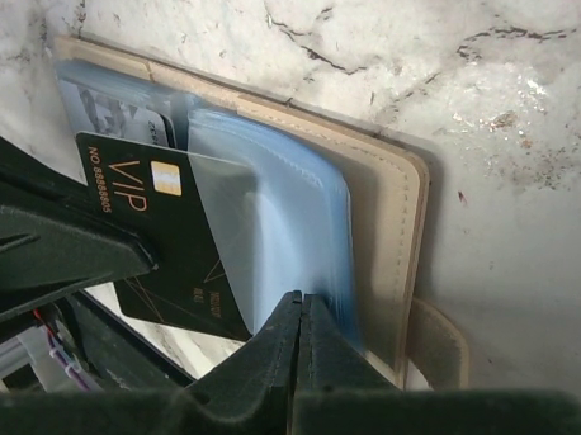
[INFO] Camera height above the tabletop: 8.6 cm
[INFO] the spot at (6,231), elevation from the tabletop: 5.6 cm
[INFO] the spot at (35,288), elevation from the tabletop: 5.6 cm
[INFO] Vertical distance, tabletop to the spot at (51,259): 4.9 cm
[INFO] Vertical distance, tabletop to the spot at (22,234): 5.3 cm
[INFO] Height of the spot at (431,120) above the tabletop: 0.0 cm
